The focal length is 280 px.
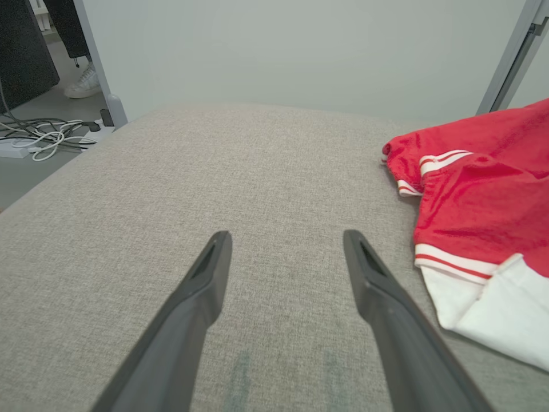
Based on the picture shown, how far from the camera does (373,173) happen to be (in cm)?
27.0

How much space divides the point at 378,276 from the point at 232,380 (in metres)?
0.111

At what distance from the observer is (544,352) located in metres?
0.142

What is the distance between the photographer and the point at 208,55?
0.693 m

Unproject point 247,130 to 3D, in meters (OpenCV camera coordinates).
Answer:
(-0.033, -0.094, 0.355)

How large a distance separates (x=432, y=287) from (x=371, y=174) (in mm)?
126

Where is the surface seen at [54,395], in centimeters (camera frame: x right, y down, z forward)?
(-11.2, 9.6, 14.8)

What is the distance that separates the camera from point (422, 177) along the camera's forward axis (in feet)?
0.707

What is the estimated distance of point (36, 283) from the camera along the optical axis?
0.195 meters

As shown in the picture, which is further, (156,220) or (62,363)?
(156,220)

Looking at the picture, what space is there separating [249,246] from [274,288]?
38mm

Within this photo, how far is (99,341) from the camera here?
0.165m

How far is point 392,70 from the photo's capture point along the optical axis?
61.6 centimetres

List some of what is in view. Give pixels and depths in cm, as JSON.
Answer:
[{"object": "power strip", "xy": [15, 145], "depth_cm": 110.8}, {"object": "garment", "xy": [534, 195], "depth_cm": 18.4}]

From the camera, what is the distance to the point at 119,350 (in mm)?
161

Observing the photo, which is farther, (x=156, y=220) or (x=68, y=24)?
(x=68, y=24)

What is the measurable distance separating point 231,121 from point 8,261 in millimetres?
265

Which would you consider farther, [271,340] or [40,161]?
[40,161]
